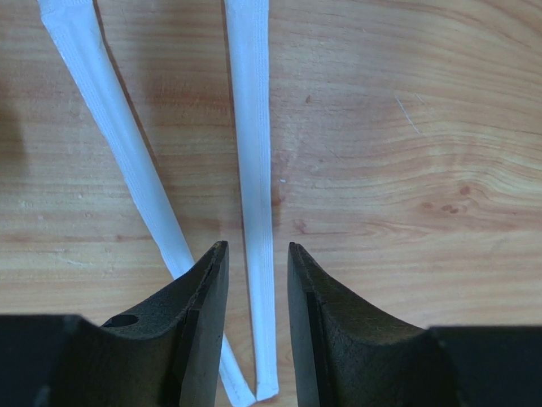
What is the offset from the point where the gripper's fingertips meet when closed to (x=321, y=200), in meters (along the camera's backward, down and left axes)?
(-0.009, -0.021, -0.027)

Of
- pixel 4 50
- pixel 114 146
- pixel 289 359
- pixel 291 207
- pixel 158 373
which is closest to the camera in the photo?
pixel 158 373

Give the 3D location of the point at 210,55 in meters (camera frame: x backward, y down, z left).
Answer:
(-0.117, -0.047, 0.019)

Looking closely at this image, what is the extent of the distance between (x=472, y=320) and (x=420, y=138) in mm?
148

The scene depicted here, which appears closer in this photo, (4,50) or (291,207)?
(4,50)

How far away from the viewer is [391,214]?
17.0cm

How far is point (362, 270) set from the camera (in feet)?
0.62

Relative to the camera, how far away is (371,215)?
0.551ft

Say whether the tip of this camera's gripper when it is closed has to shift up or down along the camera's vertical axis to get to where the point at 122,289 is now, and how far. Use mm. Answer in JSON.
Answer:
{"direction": "down", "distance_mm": 19}

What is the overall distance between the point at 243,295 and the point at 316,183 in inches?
2.70

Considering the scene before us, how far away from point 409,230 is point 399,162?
40 mm

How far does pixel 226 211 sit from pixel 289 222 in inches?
1.12

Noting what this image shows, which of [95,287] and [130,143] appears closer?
[130,143]

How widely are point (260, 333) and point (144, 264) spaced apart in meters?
0.08

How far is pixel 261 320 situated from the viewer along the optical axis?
0.19m

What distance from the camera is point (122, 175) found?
0.13m

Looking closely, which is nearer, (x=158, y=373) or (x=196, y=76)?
(x=158, y=373)

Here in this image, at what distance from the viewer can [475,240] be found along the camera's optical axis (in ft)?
0.63

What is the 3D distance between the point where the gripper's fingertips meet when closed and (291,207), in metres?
0.02

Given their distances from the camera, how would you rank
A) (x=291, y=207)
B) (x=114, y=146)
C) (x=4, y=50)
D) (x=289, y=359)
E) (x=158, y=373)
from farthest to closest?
1. (x=289, y=359)
2. (x=291, y=207)
3. (x=114, y=146)
4. (x=4, y=50)
5. (x=158, y=373)

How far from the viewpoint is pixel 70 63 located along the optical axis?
108 mm

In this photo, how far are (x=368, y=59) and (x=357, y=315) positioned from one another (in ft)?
0.30

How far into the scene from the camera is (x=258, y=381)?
8.74 inches

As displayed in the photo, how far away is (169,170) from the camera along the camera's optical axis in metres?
0.14

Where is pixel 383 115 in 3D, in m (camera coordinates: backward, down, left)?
(-0.141, -0.033, -0.042)

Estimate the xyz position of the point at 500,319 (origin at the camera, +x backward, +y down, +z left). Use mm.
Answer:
(-241, 75, -149)

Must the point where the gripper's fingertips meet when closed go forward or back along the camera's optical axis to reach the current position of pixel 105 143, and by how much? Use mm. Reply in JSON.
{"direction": "back", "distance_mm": 24}
